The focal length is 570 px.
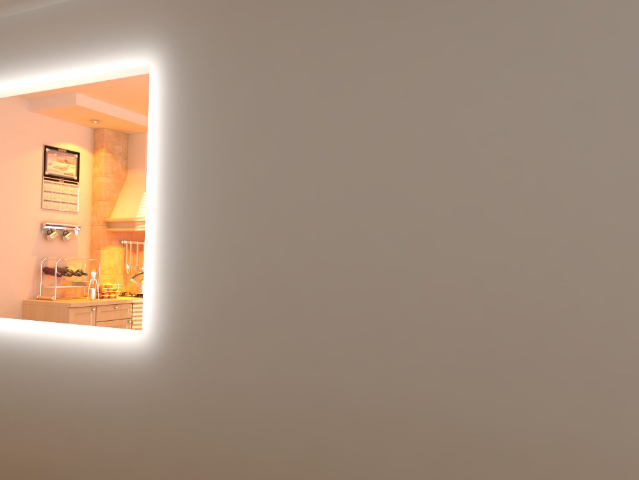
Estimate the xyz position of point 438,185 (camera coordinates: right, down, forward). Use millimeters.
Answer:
(465, -211, 2217)

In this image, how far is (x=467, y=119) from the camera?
2179mm

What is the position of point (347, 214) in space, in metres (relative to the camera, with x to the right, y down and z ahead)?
(0.12, -0.11, 2.38)

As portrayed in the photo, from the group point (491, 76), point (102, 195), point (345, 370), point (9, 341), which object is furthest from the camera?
point (102, 195)

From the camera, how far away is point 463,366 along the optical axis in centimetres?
215

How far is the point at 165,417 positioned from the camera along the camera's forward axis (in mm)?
2752

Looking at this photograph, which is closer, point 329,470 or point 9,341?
point 329,470

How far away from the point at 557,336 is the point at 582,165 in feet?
2.00

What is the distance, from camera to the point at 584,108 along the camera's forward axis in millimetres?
2003

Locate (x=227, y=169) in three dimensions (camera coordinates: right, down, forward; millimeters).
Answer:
(-428, -330, 2652)

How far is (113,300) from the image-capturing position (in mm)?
5347

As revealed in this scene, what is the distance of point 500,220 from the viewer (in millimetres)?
2112

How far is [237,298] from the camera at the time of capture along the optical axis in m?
2.60

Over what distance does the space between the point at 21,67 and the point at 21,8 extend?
33 cm

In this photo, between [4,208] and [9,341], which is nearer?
[9,341]

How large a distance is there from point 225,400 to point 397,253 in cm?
106

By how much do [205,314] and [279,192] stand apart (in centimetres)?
68

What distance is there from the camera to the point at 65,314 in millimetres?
4892

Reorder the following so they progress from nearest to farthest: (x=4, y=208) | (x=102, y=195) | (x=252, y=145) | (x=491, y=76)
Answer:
1. (x=491, y=76)
2. (x=252, y=145)
3. (x=4, y=208)
4. (x=102, y=195)

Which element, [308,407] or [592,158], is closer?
[592,158]

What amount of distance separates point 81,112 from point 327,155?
12.0 feet

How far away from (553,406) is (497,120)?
3.45ft

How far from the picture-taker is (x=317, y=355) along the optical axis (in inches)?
95.0
